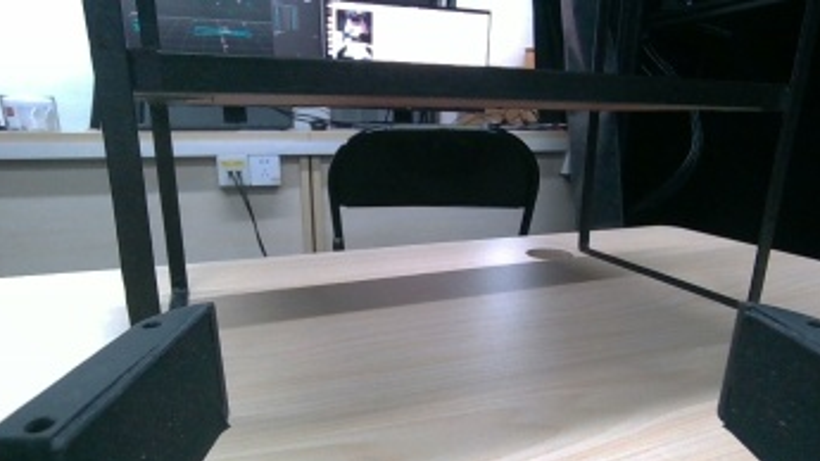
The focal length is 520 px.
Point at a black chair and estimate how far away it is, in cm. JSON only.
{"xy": [433, 179], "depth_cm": 102.0}
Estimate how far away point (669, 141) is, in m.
1.499
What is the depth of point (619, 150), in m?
1.506
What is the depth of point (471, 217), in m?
1.618
